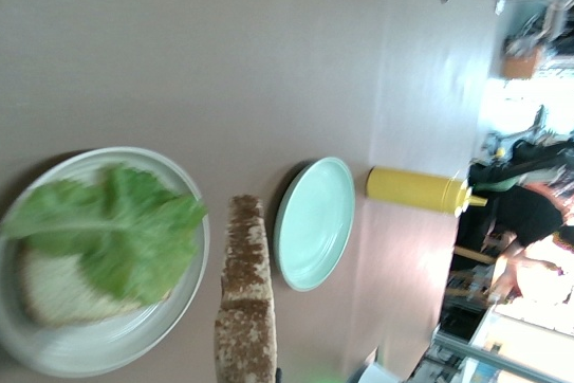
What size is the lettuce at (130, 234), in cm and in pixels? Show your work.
Real span ≈ 14.5 cm
Edge pixels: (45, 184), (186, 267)
Span in pixels = √((186 − 45)² + (267 − 184)²) = 164 px
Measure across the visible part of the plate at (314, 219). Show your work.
Real span ≈ 20.1 cm
Edge pixels: (298, 290), (328, 158)
Span in pixels = √((328 − 298)² + (290 − 158)²) = 135 px
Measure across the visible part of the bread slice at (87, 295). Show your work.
Real span ≈ 10.5 cm
Edge pixels: (20, 284), (141, 304)
Span in pixels = √((141 − 20)² + (304 − 284)²) = 123 px
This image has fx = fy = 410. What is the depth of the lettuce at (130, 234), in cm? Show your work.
Depth = focal length × real span / span in pixels = 410 × 14.5 / 164 = 36.2 cm
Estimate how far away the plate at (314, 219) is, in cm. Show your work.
Depth = focal length × real span / span in pixels = 410 × 20.1 / 135 = 61.0 cm
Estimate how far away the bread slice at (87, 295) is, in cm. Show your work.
Depth = focal length × real span / span in pixels = 410 × 10.5 / 123 = 35.0 cm
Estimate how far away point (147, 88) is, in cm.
36.3
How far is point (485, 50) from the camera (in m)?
1.248
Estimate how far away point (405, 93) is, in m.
0.826
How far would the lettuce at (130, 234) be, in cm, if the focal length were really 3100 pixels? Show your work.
Depth = focal length × real span / span in pixels = 3100 × 14.5 / 164 = 274.1 cm
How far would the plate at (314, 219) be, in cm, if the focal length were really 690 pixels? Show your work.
Depth = focal length × real span / span in pixels = 690 × 20.1 / 135 = 102.7 cm
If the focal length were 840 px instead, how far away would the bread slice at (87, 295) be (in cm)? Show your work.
Depth = focal length × real span / span in pixels = 840 × 10.5 / 123 = 71.7 cm
